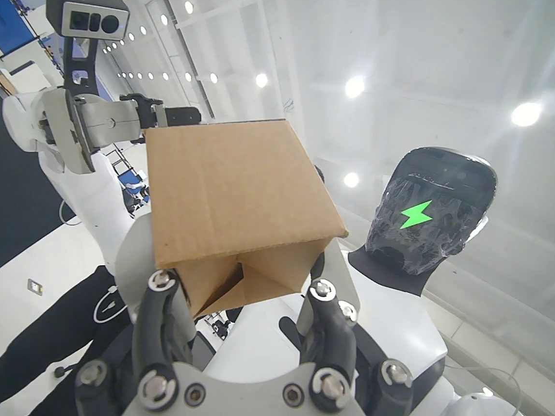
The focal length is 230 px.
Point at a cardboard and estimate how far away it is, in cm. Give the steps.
Location: (245, 214)
Edges: (152, 224), (335, 209)
Apparent size = √((335 - 152)² + (224 - 209)²) = 184 px
Physical size ≈ 7.4 cm
Distance from the camera = focal length · physical size / apparent size = 230 · 7.4 / 184 = 9.2 cm
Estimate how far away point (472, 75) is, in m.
2.48
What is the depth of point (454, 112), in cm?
282.5
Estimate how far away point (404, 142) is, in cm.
352.2
